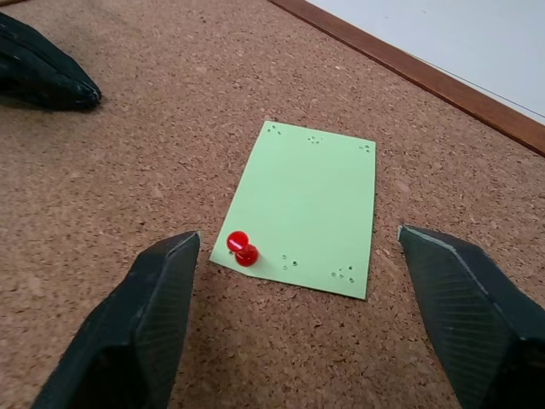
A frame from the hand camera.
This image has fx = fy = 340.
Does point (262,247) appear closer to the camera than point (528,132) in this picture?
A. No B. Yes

B

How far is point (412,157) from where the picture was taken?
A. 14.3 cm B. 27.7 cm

A

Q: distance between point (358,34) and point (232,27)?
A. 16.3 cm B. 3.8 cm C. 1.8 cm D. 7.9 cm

D

